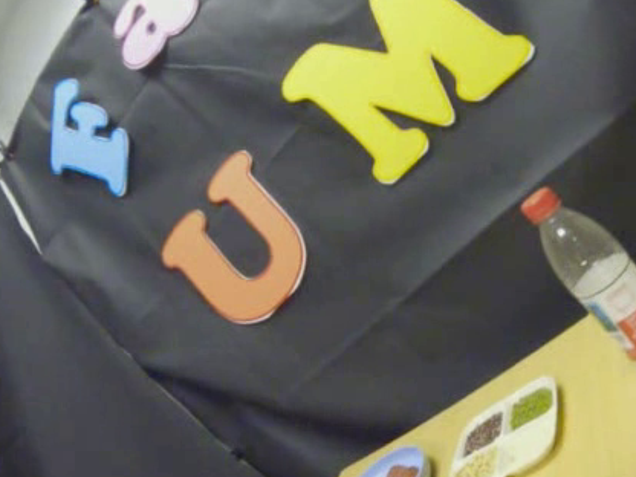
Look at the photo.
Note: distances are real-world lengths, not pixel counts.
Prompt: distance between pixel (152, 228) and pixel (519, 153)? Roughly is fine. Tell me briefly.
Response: About 783 mm apart.

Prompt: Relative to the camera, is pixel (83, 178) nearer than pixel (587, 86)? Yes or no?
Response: No.

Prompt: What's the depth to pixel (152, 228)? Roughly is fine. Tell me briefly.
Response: That's 1076 mm.

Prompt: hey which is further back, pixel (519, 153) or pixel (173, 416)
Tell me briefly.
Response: Pixel (173, 416) sits farther back.

